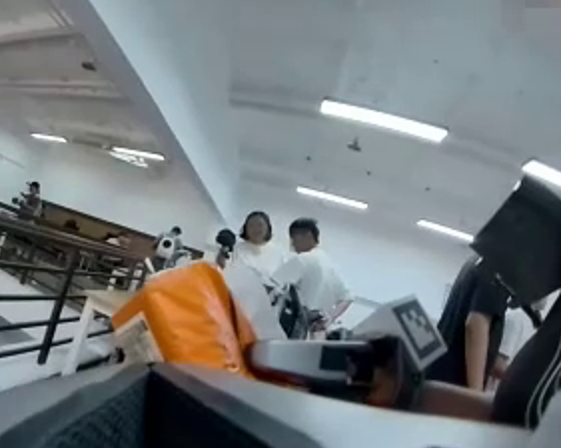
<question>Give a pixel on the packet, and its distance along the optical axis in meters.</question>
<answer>(194,315), 0.18 m</answer>
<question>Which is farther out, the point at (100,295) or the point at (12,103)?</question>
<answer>the point at (12,103)</answer>
